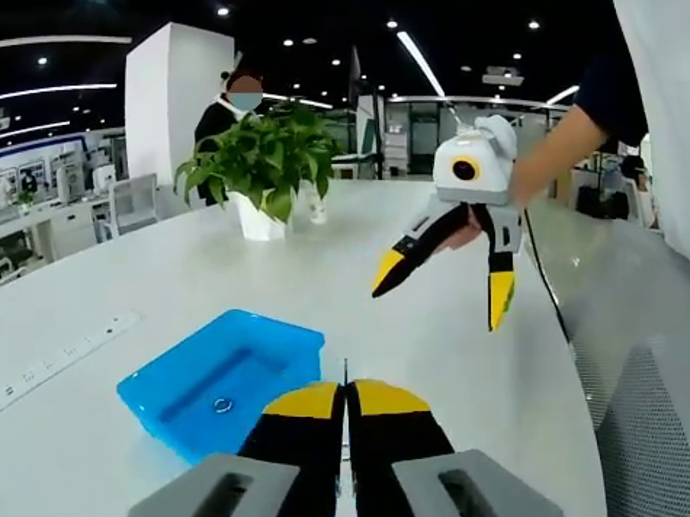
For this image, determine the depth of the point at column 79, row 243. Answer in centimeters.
It's roughly 173.0 centimeters from the lens.
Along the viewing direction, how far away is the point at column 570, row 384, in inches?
It's roughly 9.2 inches from the lens.
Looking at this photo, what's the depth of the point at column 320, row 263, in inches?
That's 22.9 inches.
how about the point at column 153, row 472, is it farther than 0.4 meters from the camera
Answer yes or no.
No.
